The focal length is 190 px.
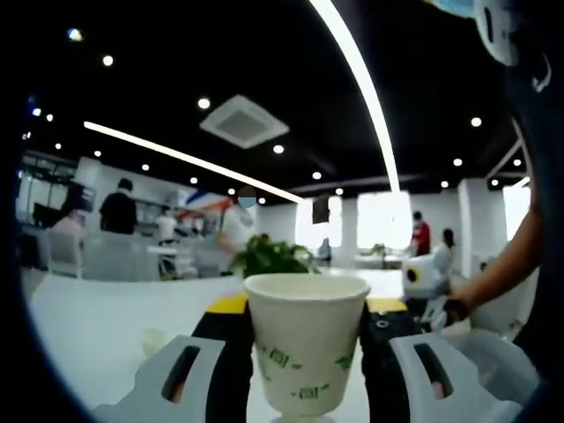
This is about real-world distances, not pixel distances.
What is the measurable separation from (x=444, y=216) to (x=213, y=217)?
6534 mm

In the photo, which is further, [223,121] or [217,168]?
[217,168]

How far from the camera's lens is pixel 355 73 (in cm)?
128.9

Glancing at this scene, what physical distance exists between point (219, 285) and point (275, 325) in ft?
3.50

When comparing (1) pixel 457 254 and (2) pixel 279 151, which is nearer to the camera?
(2) pixel 279 151

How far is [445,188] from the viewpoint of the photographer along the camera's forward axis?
4.09 meters

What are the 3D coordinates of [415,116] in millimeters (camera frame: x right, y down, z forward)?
(1730, -1500, 2146)

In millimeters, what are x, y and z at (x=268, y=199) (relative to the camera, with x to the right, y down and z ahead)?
(-1155, -603, 6675)

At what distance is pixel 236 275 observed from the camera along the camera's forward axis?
1.34 m

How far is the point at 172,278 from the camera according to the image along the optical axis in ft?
6.87

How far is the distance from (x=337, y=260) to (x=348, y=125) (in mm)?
3932

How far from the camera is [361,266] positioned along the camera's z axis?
122.61 inches

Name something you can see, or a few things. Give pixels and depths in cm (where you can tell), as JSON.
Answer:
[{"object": "white paper cup", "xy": [305, 339], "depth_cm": 7.4}, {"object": "white table", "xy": [97, 326]}, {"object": "plant", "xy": [269, 257], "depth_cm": 71.6}, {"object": "faint cup", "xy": [154, 342]}]

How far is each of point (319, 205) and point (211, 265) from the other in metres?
1.57

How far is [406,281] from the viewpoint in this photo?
25.7cm

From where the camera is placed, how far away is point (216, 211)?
552.3 cm

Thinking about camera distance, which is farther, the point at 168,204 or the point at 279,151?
the point at 168,204

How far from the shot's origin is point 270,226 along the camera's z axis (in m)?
6.76
